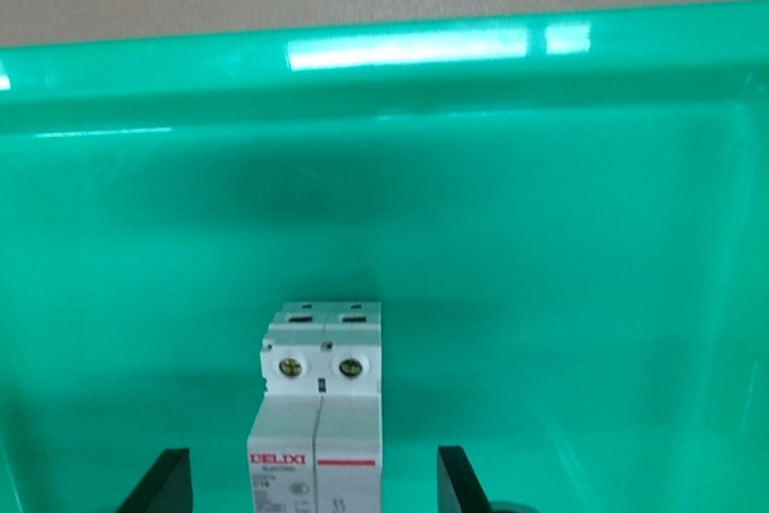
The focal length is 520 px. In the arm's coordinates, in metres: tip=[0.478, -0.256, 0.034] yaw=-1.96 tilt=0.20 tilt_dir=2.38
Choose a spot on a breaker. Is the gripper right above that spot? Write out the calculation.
Breaker: at (318, 468)
Going straight down, the gripper lands at: (313, 464)
Gap right in the image ≈ 0.005 m
Gap up in the image ≈ 0.017 m
Image right, in the arm's axes = (cos(yaw), sin(yaw)) = (cos(-1.96), sin(-1.96)) = (-0.379, -0.925)
Image up, in the arm's axes = (-sin(yaw), cos(yaw)) = (0.925, -0.379)
Move = gap right × image right + gap up × image up = 0.005 × (-0.379, -0.925) + 0.017 × (0.925, -0.379) = (0.014, -0.011) m
Goal = tip + move = (0.478, -0.256) + (0.014, -0.011) = (0.492, -0.267) m
Length of the move = √(0.014² + (-0.011)²) = 0.018 m
Lined up (within 0.02 m)? 0.018 < 0.02, so yes
